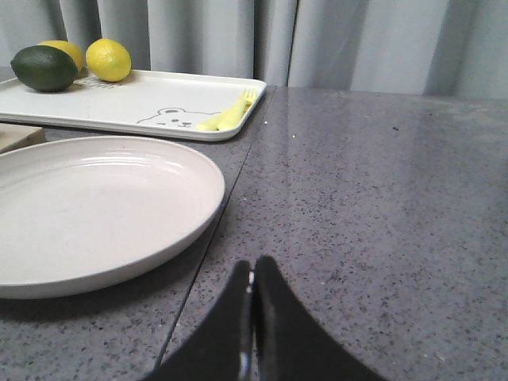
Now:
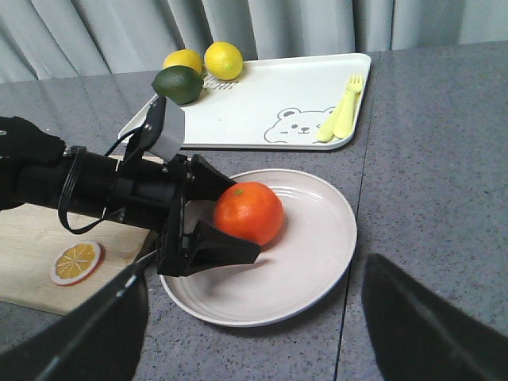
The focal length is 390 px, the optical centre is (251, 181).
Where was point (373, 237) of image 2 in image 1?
[245, 216]
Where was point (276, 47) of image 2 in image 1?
[172, 64]
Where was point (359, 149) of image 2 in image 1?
[243, 145]
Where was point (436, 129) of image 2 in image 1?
[324, 139]
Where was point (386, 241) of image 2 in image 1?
[261, 221]
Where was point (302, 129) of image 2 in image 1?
[184, 123]
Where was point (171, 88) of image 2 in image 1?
[34, 66]
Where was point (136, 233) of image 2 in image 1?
out of view
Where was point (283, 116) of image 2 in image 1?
[165, 112]
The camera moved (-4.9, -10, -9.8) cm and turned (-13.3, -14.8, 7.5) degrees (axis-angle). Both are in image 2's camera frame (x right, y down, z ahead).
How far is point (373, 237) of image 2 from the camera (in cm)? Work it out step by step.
Match in image 1: (245, 216)
Lens distortion: small
Corrected for the turn = (245, 216) rotated by (13.3, 14.8, -7.5) degrees = (347, 118)
Disparity in y = 118 - 237 = -119 px
Pixels from centre = 118 - 181 = -63 px
Depth = (focal length · move down - pixels from centre · move ahead) / disparity = (390 · (-10) - (-63) · (-9.8)) / (-119) = (-3900 - 617.4) / (-119) = -4517.4 / (-119) = 38.0 cm
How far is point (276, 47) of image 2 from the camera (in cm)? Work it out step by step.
Match in image 1: (172, 64)
Lens distortion: small
Corrected for the turn = (172, 64) rotated by (13.3, 14.8, -7.5) degrees = (249, -34)
Disparity in y = -34 - 47 = -81 px
Pixels from centre = -34 - 181 = -215 px
Depth = (focal length · move down - pixels from centre · move ahead) / disparity = (390 · (-10) - (-215) · (-9.8)) / (-81) = (-3900 - 2107) / (-81) = -6007 / (-81) = 74.2 cm
